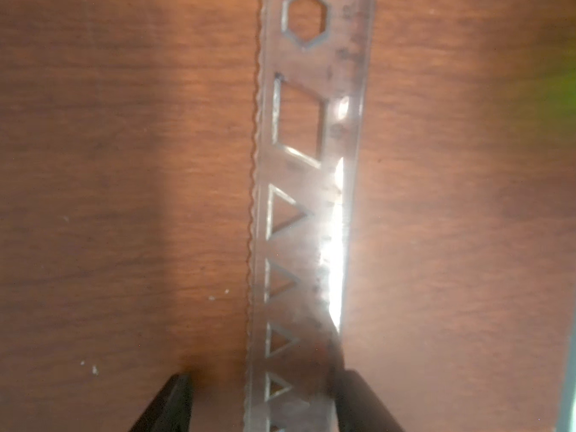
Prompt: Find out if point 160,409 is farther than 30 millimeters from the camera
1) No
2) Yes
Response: 2)

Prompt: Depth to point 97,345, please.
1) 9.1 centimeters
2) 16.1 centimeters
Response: 1)

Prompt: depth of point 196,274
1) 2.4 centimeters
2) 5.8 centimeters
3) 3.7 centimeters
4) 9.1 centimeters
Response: 4)

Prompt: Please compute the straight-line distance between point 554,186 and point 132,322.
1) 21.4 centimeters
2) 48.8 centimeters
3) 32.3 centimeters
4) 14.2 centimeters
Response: 4)

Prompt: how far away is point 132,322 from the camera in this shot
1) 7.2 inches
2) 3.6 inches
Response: 2)

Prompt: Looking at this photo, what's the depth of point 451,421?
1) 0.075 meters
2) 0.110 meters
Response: 2)

